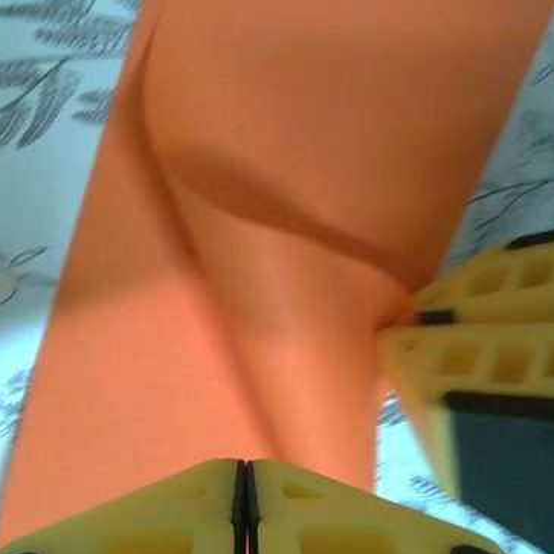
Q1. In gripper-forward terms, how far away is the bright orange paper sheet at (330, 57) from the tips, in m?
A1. 0.072 m

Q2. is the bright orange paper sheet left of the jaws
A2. no

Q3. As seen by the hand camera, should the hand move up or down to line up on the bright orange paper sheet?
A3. up

